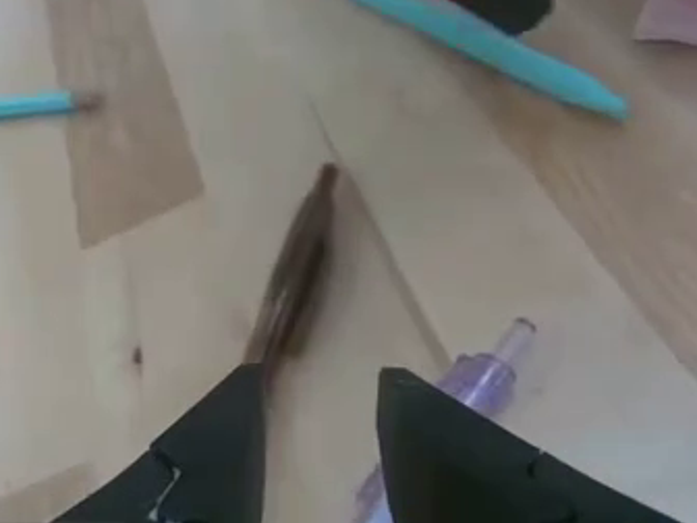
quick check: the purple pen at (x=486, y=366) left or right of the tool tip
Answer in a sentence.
To bring the tool in line with the purple pen at (x=486, y=366), nudge it right.

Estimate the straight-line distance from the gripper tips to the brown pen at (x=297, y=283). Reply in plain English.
Straight-line range from the fingertips to the brown pen at (x=297, y=283): 7.7 centimeters.

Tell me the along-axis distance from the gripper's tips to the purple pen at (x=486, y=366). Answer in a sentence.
Moving straight along its axis, the tool tip reaches the level of the purple pen at (x=486, y=366) after 4.5 centimeters.

